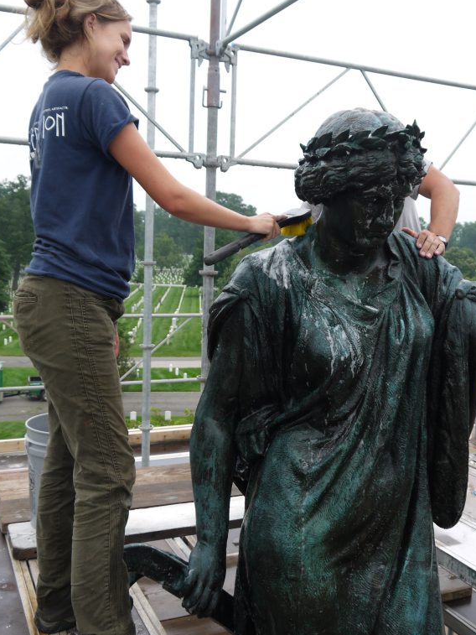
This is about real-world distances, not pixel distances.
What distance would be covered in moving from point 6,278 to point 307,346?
46.9 feet

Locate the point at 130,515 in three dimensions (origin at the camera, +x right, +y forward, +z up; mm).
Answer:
(-443, 3009, -815)

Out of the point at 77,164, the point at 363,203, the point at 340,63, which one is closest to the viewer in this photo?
the point at 363,203

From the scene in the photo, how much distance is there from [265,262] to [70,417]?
716 mm

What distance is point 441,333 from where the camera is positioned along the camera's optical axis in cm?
154

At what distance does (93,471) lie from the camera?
1.93 m

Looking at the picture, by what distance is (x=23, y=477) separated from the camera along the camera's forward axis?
13.6 ft

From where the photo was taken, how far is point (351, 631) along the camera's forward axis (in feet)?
4.76

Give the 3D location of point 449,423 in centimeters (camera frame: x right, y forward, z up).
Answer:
(46, 155, -23)

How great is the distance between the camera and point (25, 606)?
2450mm

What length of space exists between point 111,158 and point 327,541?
1.07 m

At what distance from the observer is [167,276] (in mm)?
32246

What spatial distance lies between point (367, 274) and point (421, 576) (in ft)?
2.13

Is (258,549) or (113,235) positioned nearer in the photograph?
(258,549)

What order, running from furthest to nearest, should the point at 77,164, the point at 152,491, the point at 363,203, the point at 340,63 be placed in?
the point at 340,63
the point at 152,491
the point at 77,164
the point at 363,203

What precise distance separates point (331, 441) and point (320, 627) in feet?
1.20

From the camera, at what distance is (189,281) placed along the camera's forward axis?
18.4 metres

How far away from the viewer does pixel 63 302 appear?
186 centimetres

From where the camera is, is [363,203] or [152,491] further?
[152,491]

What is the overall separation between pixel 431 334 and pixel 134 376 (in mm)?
21971

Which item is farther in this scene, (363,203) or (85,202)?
(85,202)

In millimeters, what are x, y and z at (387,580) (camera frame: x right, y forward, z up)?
(309, 1482, -543)

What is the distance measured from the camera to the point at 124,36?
6.43 feet
